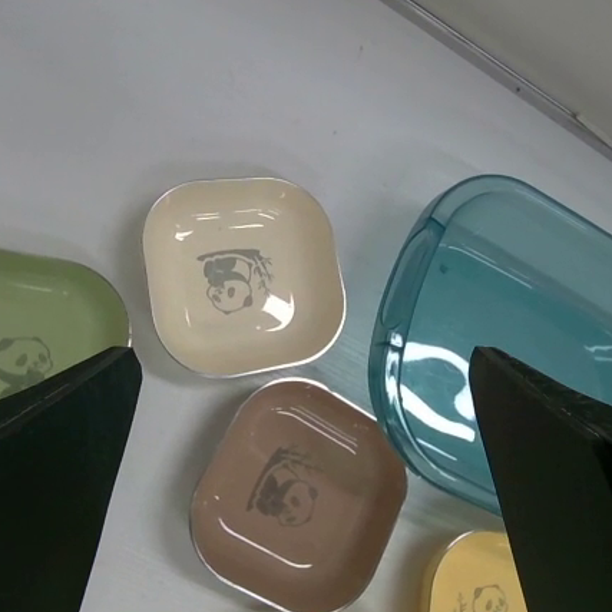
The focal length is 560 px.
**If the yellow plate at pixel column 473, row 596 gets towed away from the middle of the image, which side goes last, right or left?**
Left

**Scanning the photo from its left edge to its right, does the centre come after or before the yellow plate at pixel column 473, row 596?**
Before

